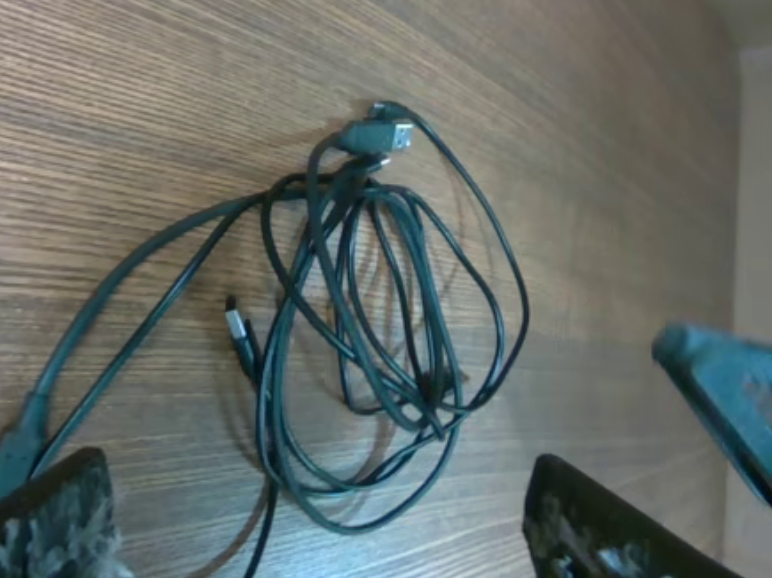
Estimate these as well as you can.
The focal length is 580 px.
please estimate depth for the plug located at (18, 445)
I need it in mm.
172mm

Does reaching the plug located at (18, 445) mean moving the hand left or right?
left

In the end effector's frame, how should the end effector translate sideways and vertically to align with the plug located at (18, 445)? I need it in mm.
92mm to the left, then 49mm down

